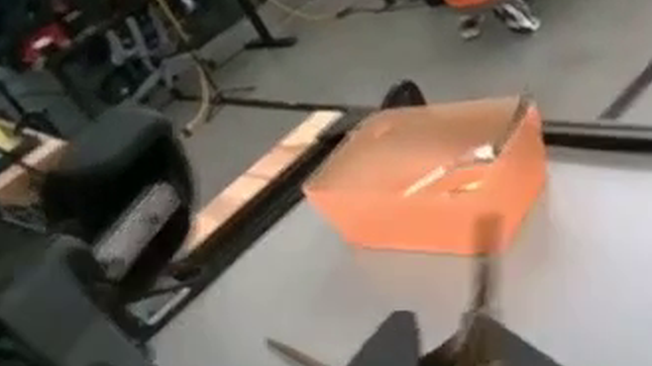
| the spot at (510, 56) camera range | 2.740 m. |
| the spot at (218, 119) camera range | 3.832 m. |
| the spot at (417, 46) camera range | 3.355 m. |
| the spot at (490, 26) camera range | 3.129 m. |
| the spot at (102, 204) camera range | 0.196 m. |
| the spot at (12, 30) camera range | 3.697 m. |
